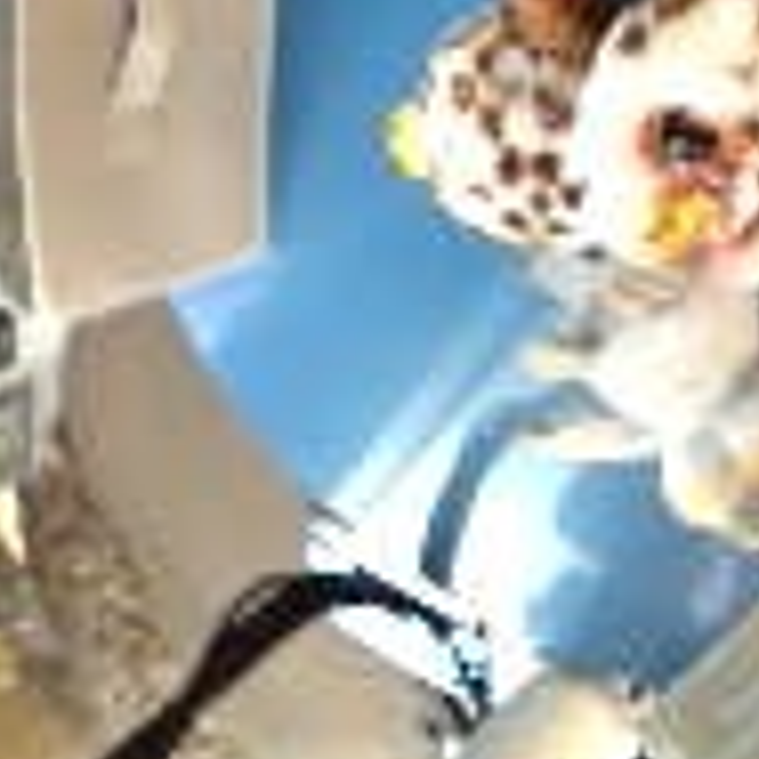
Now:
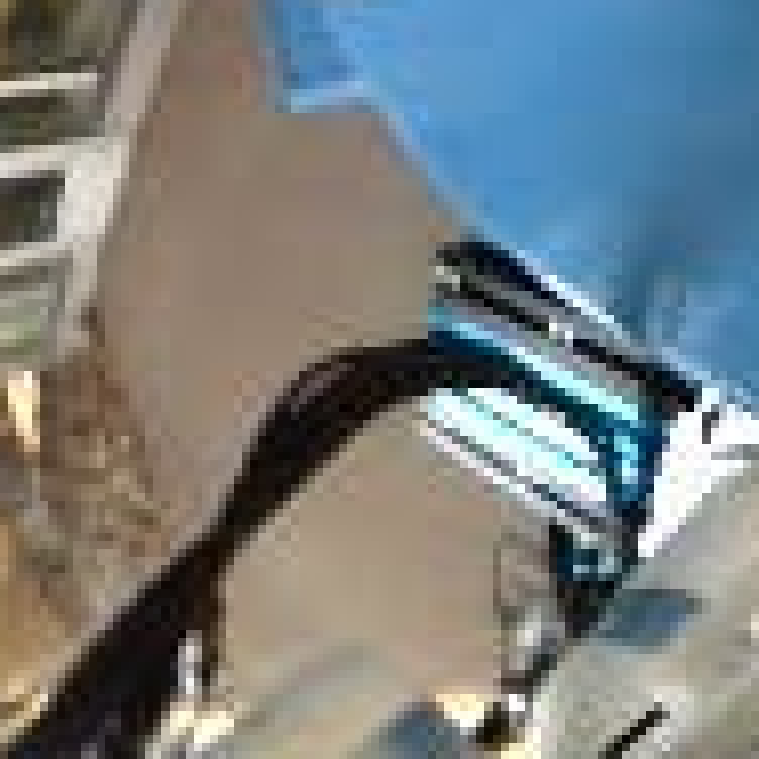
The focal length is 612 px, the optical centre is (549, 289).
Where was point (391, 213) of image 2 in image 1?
hidden
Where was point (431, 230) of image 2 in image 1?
hidden
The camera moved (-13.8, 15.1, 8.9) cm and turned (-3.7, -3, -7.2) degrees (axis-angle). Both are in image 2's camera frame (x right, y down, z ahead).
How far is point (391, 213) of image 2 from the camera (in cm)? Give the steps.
Match in image 1: hidden, so can't triangulate
Depth by eye ≈ 157.9 cm
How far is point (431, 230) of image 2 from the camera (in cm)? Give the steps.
Match in image 1: hidden, so can't triangulate
Depth by eye ≈ 151.0 cm
